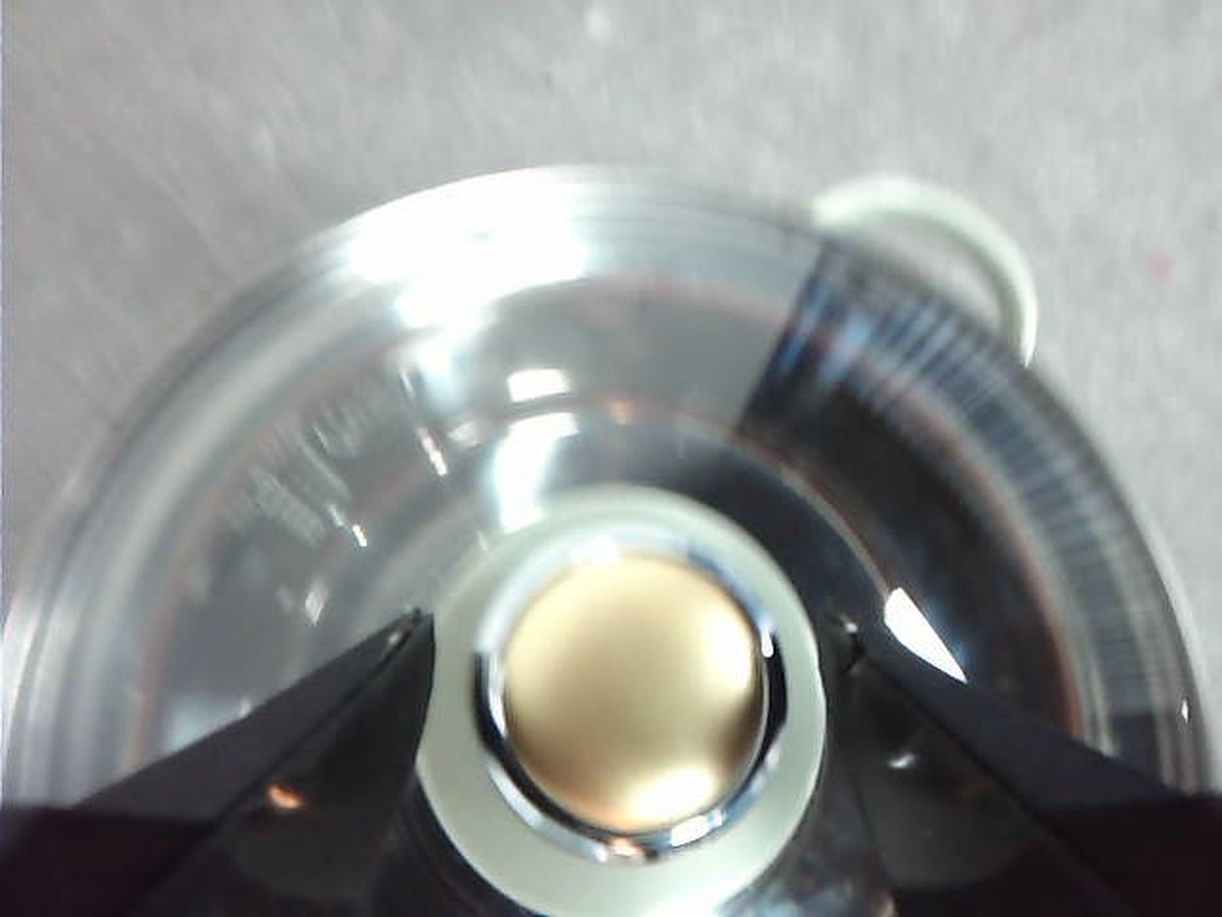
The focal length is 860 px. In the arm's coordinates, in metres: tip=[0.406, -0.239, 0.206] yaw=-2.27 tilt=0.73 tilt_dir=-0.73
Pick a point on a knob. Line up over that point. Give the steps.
Knob: pixel (629, 694)
Going straight down, the gripper lands at: (624, 634)
Gap right in the picture ~ 0.000 m
Gap up in the picture ~ -0.009 m
Picture right, in the arm's axes = (cos(yaw), sin(yaw)) = (cos(-2.27), sin(-2.27)) = (-0.644, -0.765)
Picture up, in the arm's axes = (-sin(yaw), cos(yaw)) = (0.765, -0.644)
Move = gap right * picture right + gap up * picture up = 0.000 * (-0.644, -0.765) + (-0.009) * (0.765, -0.644) = (-0.007, 0.006) m
Target = tip + move = (0.406, -0.239) + (-0.007, 0.006) = (0.399, -0.233) m
Distance to move = sqrt((-0.007)**2 + 0.006**2) = 0.009 m
Lined up to begin with (within 0.02 m)? 0.009 < 0.02, so yes
